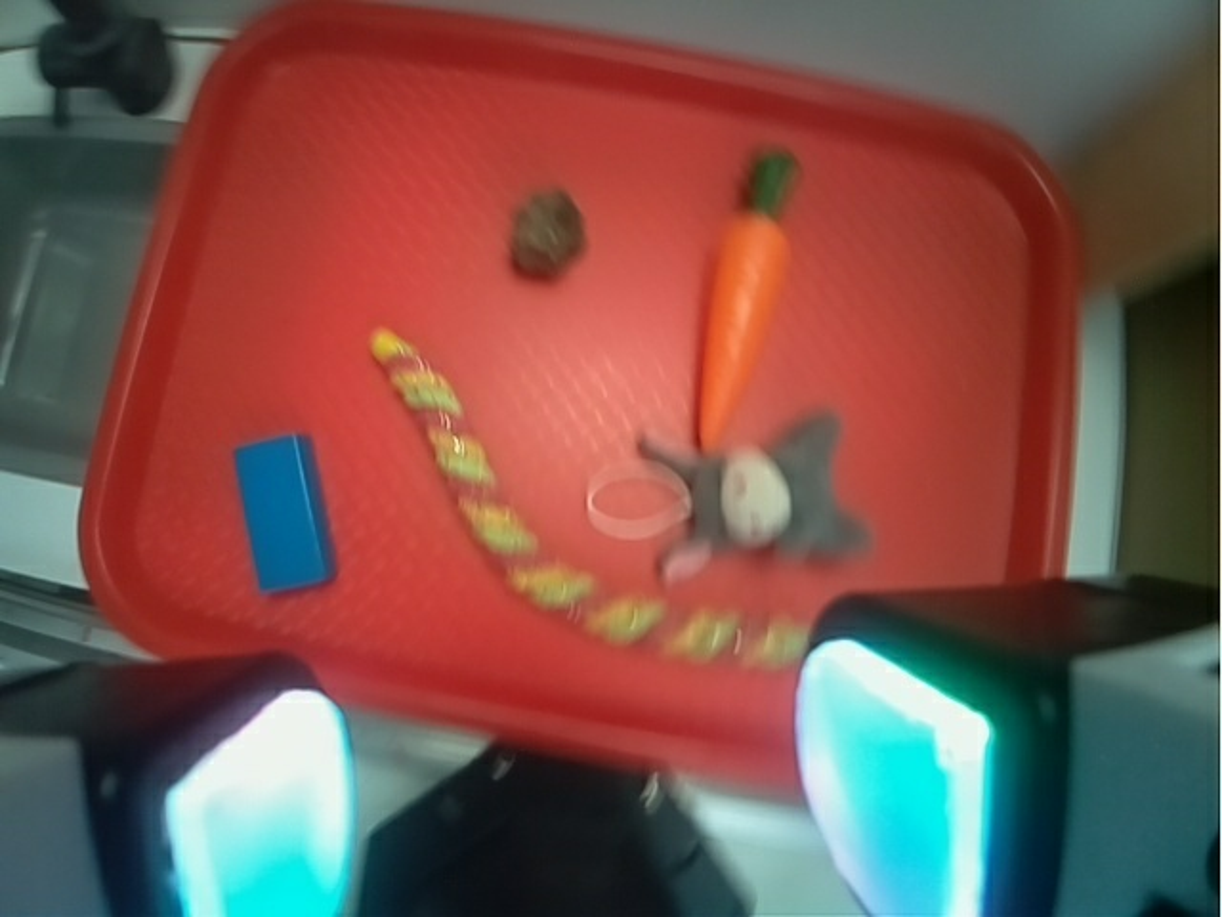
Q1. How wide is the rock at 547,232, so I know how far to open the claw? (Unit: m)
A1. about 0.032 m

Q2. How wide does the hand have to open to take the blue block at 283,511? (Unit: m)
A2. about 0.034 m

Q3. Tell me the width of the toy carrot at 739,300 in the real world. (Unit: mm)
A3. about 31 mm

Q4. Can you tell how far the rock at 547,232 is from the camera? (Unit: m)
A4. about 0.271 m

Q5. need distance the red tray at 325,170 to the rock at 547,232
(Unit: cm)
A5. about 11.0 cm

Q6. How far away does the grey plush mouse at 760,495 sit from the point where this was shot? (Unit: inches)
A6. about 10.1 in

